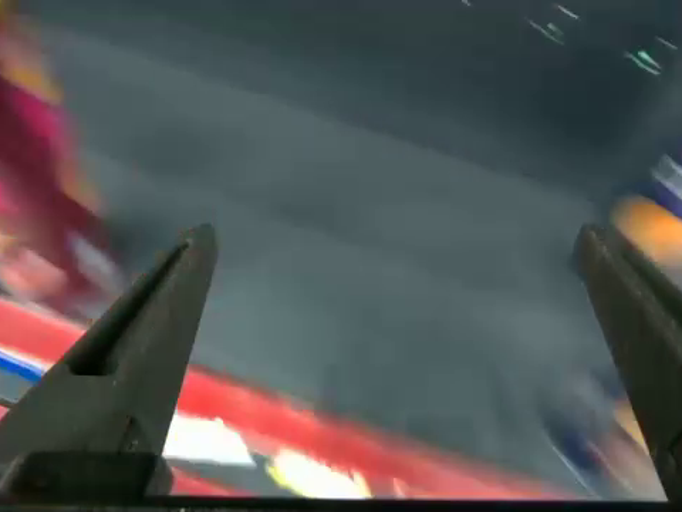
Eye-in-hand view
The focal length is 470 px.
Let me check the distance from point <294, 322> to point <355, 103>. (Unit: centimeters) Approximately 25 centimeters.
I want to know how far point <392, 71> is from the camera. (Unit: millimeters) I'd say 443 millimeters.
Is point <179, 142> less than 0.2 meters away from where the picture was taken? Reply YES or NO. NO
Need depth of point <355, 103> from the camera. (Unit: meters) I'd estimate 0.47 meters.
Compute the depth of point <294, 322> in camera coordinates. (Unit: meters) Roughly 0.33 meters.
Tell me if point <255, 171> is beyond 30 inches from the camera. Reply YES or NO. NO
